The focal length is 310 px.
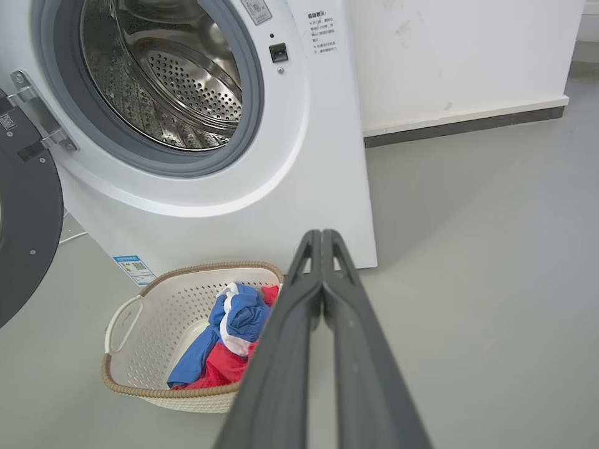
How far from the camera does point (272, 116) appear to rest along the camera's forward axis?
1.576ft

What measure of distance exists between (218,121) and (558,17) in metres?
1.006

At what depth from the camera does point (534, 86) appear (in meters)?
0.913

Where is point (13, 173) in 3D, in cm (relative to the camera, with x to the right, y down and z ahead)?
(-43.7, -7.9, 47.7)

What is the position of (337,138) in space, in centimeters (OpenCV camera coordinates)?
(5.7, -13.2, 47.2)

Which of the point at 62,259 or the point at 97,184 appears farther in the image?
the point at 62,259

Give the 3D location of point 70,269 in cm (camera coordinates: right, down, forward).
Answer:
(-73.7, 14.6, 101.8)

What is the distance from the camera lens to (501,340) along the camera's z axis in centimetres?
52.1

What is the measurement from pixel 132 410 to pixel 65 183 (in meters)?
0.452

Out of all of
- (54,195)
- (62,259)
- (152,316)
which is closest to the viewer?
(54,195)

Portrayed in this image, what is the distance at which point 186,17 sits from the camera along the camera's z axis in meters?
0.726

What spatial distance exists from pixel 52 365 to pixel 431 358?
84.5 centimetres

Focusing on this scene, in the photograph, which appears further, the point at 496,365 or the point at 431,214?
the point at 431,214

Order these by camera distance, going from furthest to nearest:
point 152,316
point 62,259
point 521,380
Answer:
point 62,259
point 152,316
point 521,380

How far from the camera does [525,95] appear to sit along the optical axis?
3.065 feet

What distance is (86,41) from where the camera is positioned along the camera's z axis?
1.719ft

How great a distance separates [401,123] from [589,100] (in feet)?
2.240

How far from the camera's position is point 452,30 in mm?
842

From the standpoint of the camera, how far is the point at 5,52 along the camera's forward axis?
1.509 feet

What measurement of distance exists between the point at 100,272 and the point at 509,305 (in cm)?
107.5

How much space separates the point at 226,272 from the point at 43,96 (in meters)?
0.422

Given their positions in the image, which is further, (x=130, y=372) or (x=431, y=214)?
(x=431, y=214)

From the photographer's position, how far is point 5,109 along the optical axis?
464mm
